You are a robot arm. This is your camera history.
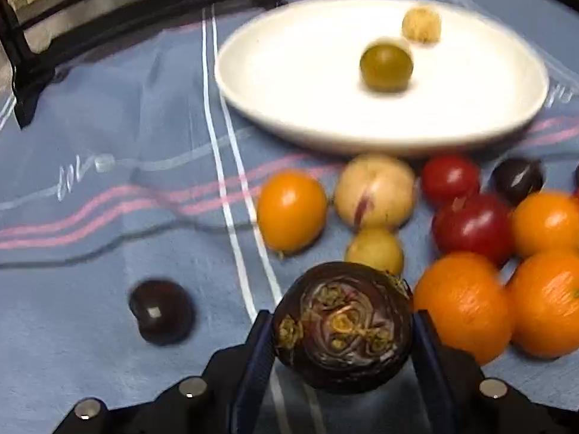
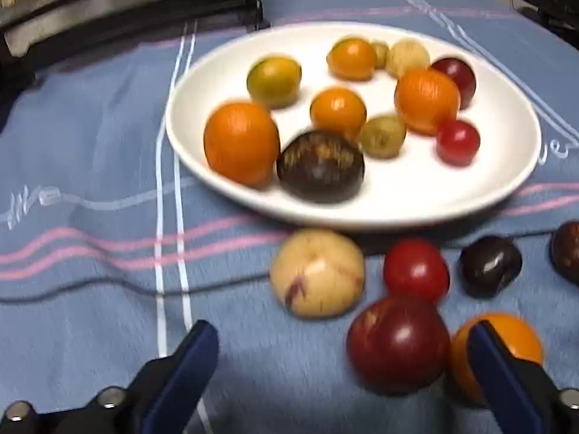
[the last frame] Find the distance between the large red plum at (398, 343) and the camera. 12.3 centimetres.
